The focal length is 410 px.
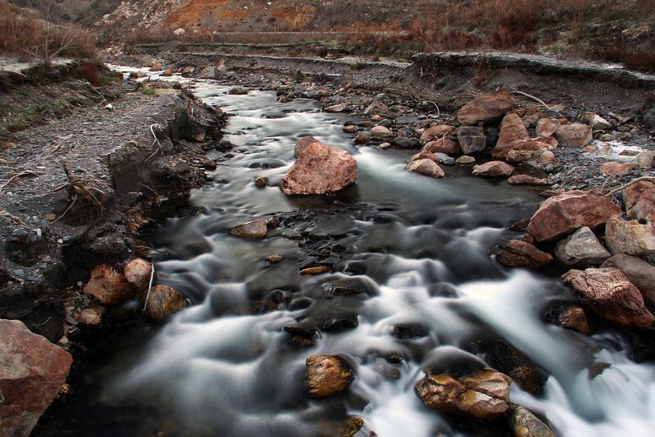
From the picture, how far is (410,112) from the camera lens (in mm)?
12047

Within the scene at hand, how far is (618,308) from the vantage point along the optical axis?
154 inches

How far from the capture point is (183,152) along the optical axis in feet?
28.1

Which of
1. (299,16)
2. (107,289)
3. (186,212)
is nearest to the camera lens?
(107,289)

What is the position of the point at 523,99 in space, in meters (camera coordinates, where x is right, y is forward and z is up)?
(5.06, 10.50, 3.07)

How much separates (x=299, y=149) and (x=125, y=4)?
57099mm

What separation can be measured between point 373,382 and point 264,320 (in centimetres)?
138

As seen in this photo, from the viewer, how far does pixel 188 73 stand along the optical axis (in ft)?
79.1

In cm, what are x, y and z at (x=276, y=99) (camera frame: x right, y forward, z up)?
(-198, 1562, 457)

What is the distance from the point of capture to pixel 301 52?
75.9 feet

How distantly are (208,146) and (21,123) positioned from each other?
11.8ft

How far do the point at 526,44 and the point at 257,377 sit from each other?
13.8m

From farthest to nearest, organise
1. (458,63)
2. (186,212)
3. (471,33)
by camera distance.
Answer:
(471,33) > (458,63) > (186,212)

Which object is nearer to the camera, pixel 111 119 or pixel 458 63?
pixel 111 119

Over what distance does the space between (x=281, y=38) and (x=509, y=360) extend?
2738cm

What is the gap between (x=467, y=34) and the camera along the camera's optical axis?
15570 millimetres

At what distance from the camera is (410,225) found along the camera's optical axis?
6324mm

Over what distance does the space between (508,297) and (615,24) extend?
1117 cm

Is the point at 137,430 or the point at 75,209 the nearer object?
the point at 137,430

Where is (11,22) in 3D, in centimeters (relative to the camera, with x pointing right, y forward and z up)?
(-734, 942, 456)

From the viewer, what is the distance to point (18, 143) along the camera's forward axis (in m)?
6.33

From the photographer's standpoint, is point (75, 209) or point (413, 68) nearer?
point (75, 209)

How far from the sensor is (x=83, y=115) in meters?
8.19
